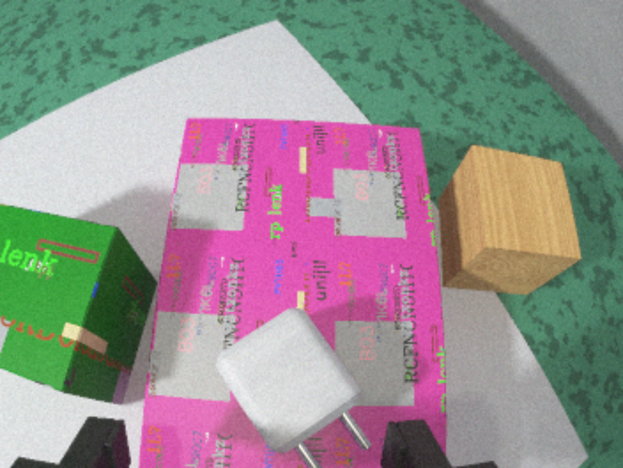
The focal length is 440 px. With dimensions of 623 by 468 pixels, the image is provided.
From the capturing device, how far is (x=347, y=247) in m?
0.188

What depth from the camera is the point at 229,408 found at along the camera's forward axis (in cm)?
15.5

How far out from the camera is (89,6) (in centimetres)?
31.4

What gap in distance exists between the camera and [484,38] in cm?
32.6

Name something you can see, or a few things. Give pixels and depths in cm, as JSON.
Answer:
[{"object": "cube", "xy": [505, 222], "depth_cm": 18.5}, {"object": "charger", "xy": [291, 385], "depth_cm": 13.7}, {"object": "box", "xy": [317, 254], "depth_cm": 18.5}]

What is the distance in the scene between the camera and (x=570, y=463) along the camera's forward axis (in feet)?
0.620

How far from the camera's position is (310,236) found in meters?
0.188

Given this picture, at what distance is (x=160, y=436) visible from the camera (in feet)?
0.481

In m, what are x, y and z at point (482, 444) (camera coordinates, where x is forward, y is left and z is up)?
(0.192, -0.089, -0.104)

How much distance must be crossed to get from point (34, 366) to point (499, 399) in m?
0.214

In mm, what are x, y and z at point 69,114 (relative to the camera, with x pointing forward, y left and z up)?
(258, 162, 84)

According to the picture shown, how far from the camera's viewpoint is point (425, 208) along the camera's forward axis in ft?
0.654

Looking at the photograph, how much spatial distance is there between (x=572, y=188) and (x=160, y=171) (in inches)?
10.66

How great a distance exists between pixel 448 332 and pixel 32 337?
19.2cm
